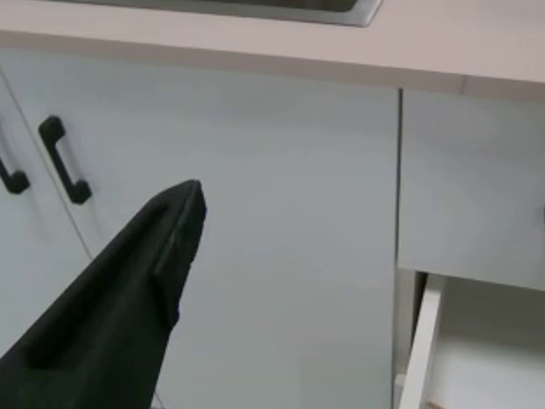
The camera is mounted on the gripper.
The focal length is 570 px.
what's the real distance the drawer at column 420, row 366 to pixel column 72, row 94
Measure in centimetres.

Around 43 cm

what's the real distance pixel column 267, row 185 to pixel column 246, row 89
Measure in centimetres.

Around 10 cm

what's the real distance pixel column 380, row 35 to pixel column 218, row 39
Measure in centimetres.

Around 14 cm

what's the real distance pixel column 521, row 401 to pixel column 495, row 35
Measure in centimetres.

Around 43 cm

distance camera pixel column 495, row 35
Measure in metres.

Around 0.46 m

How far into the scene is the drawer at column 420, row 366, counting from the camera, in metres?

Around 0.54 m

